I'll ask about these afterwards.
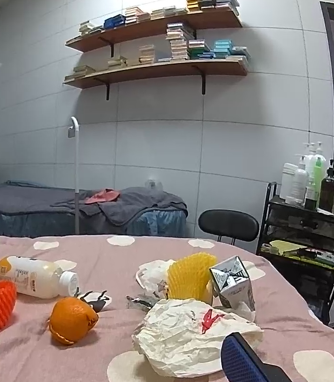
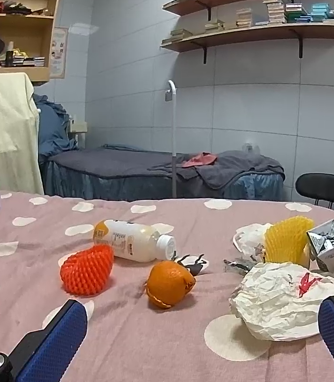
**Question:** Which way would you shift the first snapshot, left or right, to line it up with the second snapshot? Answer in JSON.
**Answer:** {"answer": "right"}

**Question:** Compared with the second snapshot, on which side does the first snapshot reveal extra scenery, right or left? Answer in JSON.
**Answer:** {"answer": "right"}

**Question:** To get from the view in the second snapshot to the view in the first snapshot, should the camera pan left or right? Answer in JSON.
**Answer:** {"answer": "right"}

